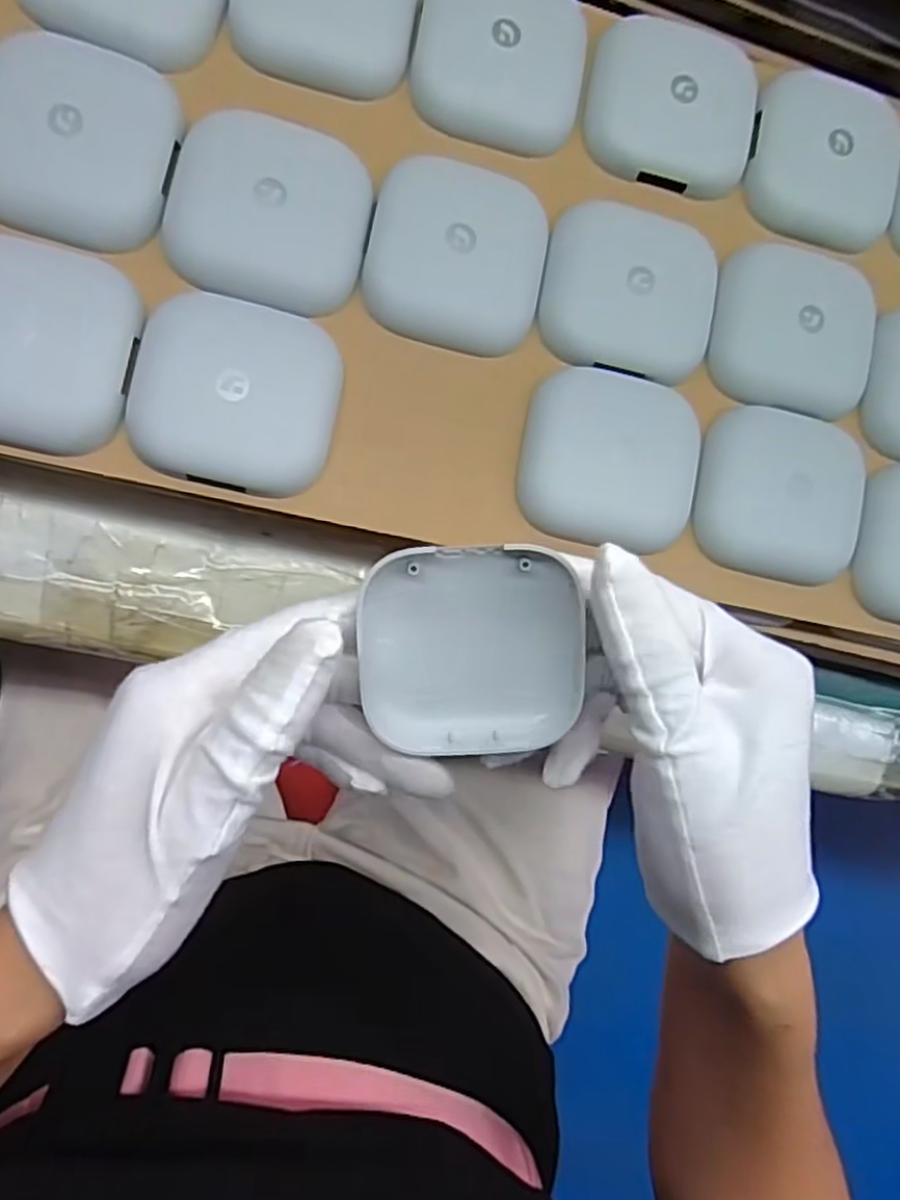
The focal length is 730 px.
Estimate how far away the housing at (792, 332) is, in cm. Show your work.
Edge pixels: (791, 245), (792, 412)
True span: about 6.5 cm
Span in pixels = sqrt((792 - 791)^2 + (412 - 245)^2) = 167 px
Depth = focal length * true span / span in pixels = 730 * 6.5 / 167 = 28.4 cm
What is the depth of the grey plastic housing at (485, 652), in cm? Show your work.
Edge pixels: (357, 652), (586, 652)
True span: about 7.2 cm
Span in pixels = 586 - 357 = 229 px
Depth = focal length * true span / span in pixels = 730 * 7.2 / 229 = 23.0 cm
